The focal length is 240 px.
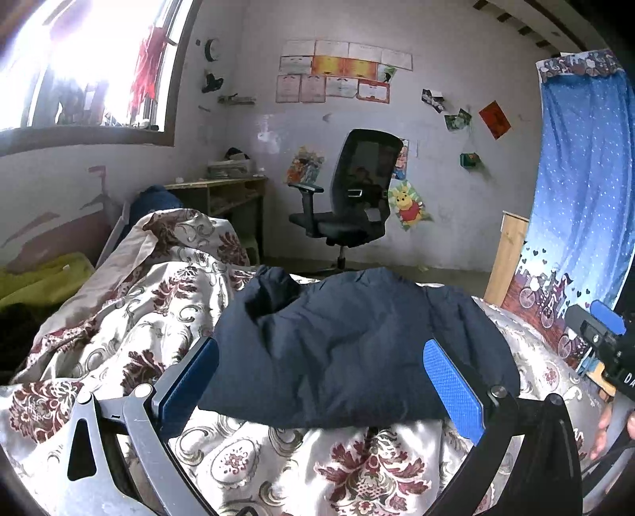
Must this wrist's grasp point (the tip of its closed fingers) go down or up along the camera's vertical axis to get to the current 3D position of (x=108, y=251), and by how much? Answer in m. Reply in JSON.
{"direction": "up", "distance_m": 0.091}

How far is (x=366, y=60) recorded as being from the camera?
1.506 metres

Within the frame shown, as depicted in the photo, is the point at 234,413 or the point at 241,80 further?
the point at 241,80

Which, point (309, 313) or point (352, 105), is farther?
point (352, 105)

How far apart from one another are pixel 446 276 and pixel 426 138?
1.252 meters

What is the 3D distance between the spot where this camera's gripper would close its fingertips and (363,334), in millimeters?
203

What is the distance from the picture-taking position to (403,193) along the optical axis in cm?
195.0

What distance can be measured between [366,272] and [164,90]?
4.670ft

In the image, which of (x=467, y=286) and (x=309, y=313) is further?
(x=467, y=286)

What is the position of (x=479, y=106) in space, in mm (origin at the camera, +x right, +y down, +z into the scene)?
(1547, -1539, 1567)

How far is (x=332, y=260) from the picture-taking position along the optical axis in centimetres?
218.9

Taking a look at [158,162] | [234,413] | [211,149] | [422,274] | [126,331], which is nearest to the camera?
[234,413]

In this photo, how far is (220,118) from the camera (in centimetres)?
157.6

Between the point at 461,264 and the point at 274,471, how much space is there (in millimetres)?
2483

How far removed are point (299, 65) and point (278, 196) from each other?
3.980 ft

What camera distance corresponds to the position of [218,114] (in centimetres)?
152.6

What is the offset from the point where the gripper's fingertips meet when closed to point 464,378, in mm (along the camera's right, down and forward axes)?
(56, 8, -57)

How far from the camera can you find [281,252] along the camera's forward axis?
2.173m

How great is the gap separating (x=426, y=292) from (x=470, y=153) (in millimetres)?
2046

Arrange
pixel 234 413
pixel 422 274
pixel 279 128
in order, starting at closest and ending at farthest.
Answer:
pixel 234 413, pixel 279 128, pixel 422 274

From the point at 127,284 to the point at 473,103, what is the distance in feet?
9.064

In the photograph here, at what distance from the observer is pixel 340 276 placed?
1.433 feet

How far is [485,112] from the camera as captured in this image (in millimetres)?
1581

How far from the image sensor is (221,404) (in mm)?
242

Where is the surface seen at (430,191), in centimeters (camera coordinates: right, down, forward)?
(100.1, -66.6, 193.1)

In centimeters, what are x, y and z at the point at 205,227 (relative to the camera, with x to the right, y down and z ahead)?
(-34.8, -12.2, 68.9)

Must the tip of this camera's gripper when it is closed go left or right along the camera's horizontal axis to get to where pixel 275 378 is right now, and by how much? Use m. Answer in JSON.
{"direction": "left", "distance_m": 0.049}
